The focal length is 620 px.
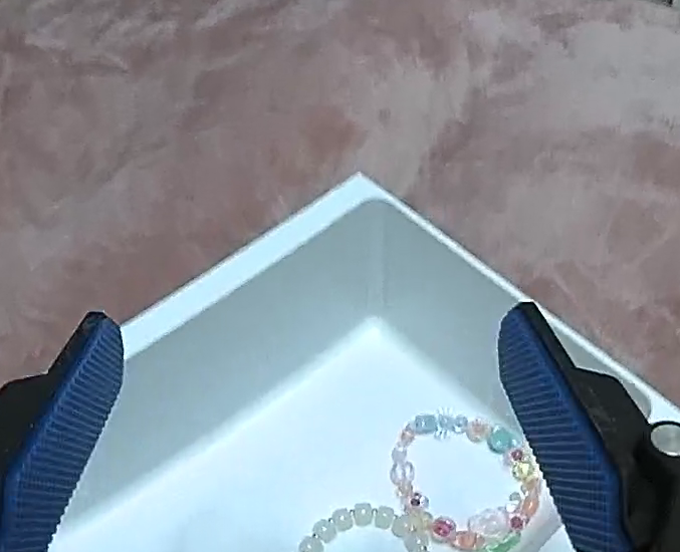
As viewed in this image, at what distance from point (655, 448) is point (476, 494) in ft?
0.735

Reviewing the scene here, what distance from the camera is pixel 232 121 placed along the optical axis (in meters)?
0.425

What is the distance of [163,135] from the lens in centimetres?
44.7

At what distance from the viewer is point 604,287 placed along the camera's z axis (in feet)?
1.157

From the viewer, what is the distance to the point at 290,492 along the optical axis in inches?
11.70

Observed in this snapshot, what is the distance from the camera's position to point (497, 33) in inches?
21.02

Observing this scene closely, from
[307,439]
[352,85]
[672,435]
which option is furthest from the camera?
[352,85]

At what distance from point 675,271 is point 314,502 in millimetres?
255

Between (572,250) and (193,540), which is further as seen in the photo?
(572,250)

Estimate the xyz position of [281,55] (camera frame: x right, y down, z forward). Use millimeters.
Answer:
(-47, -178, 477)

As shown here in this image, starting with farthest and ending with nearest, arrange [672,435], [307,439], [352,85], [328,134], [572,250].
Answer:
[352,85] > [328,134] > [572,250] > [307,439] > [672,435]

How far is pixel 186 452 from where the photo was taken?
1.007 ft

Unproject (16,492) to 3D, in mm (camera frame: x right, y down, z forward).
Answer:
(-44, 33, 75)

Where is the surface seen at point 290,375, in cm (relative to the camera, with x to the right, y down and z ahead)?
(-2.6, 5.5, 33.2)

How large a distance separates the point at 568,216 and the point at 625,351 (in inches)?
3.98

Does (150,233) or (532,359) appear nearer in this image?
(532,359)

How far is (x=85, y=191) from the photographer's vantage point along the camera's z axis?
0.459 meters

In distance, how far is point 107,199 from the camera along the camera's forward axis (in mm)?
415

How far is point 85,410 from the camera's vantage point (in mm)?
102

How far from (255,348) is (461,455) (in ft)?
0.380

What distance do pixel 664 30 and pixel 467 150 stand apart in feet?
0.976

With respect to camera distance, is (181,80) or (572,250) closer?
(572,250)

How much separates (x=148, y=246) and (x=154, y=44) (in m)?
0.348
